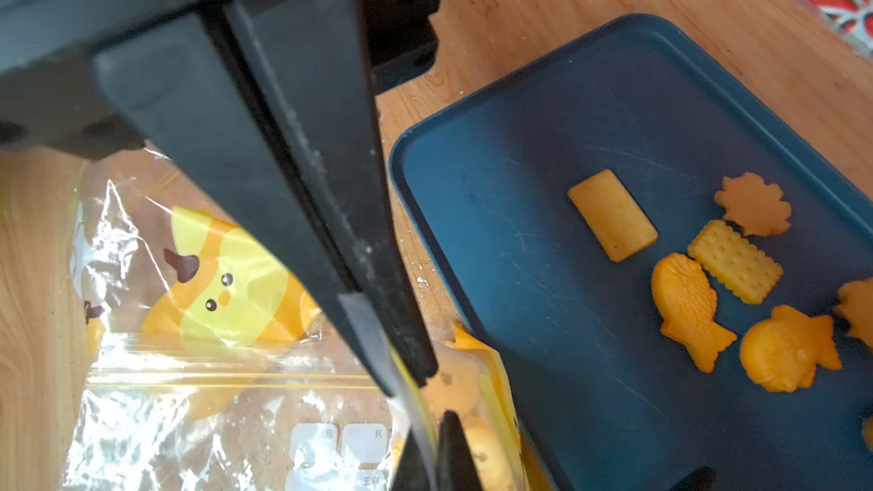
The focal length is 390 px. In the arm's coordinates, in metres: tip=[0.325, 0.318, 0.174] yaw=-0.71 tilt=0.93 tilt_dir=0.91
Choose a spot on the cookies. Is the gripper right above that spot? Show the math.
Cookies: at (733, 259)
Going straight down, the gripper lands at: (452, 427)
Offset right in the image ≈ 0.181 m
Offset up in the image ≈ 0.092 m
Image right, in the arm's axes = (cos(yaw), sin(yaw)) = (cos(-0.71), sin(-0.71)) = (0.758, -0.652)
Image up, in the arm's axes = (-sin(yaw), cos(yaw)) = (0.652, 0.758)
Move = offset right × image right + offset up × image up = 0.181 × (0.758, -0.652) + 0.092 × (0.652, 0.758) = (0.197, -0.048) m
Target = tip + move = (0.325, 0.318) + (0.197, -0.048) = (0.522, 0.270) m
Length of the move = √(0.197² + (-0.048)²) = 0.203 m
Lined up (within 0.02 m)? 0.203 ≥ 0.02, so no
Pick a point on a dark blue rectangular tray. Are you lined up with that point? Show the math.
Dark blue rectangular tray: at (524, 235)
Going straight down, the gripper lands at: (452, 427)
Offset right in the image ≈ 0.051 m
Offset up in the image ≈ 0.114 m
Image right, in the arm's axes = (cos(yaw), sin(yaw)) = (cos(-0.71), sin(-0.71)) = (0.758, -0.652)
Image up, in the arm's axes = (-sin(yaw), cos(yaw)) = (0.652, 0.758)
Move = offset right × image right + offset up × image up = 0.051 × (0.758, -0.652) + 0.114 × (0.652, 0.758) = (0.113, 0.053) m
Target = tip + move = (0.325, 0.318) + (0.113, 0.053) = (0.438, 0.371) m
Length of the move = √(0.113² + 0.053²) = 0.125 m
Lined up (within 0.02 m)? 0.125 ≥ 0.02, so no
